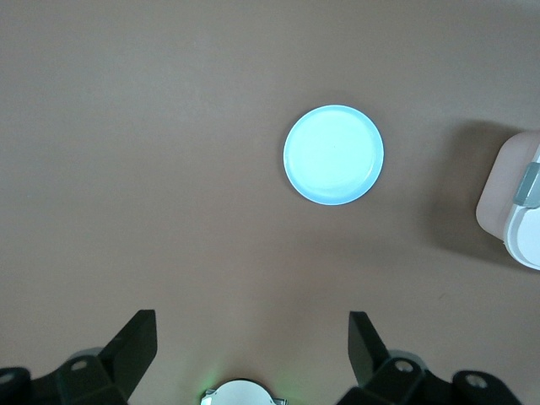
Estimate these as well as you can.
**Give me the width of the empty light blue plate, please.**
About 186 millimetres.

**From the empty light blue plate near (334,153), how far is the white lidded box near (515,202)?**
About 298 millimetres.

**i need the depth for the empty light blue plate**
About 623 millimetres.

